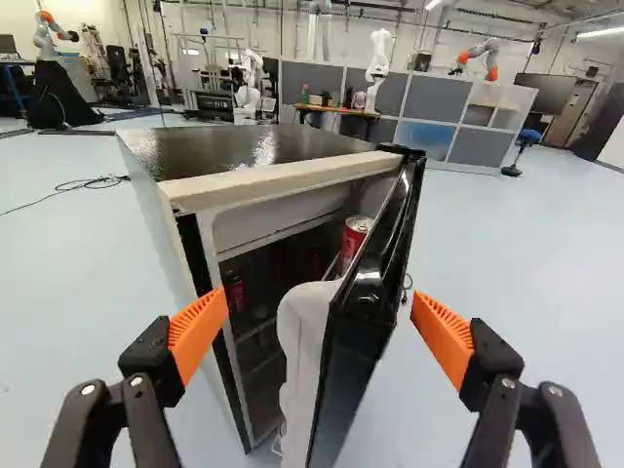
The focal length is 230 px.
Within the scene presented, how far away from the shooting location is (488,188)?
3.152m

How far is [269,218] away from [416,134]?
12.456 ft

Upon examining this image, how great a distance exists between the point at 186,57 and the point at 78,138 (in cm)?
422.8

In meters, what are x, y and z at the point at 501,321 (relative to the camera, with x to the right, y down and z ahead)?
(0.938, 0.401, 1.201)

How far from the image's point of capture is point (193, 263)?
27.8cm

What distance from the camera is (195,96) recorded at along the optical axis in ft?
16.316

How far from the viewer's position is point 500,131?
11.118ft

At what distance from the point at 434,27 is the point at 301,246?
29.164 ft

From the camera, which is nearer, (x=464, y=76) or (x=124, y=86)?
(x=464, y=76)

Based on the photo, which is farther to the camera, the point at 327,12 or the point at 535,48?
the point at 535,48

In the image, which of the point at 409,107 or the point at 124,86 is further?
the point at 124,86

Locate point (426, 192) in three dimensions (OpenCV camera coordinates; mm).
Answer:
(1263, -619, 2789)

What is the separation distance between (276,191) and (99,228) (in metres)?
1.934

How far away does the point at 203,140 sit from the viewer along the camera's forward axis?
42.7 centimetres

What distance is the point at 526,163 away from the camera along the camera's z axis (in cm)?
500.1

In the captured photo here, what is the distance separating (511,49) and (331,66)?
7155mm

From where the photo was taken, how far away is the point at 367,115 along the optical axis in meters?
3.004

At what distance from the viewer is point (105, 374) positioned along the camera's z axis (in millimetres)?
809

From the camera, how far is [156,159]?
0.321m

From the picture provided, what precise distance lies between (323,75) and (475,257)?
284.7 centimetres

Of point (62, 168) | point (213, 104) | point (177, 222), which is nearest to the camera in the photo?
point (177, 222)

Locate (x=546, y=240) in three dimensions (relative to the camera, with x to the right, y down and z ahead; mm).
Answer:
(2007, -35, 2039)

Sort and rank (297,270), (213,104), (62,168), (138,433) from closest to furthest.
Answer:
1. (138,433)
2. (297,270)
3. (62,168)
4. (213,104)
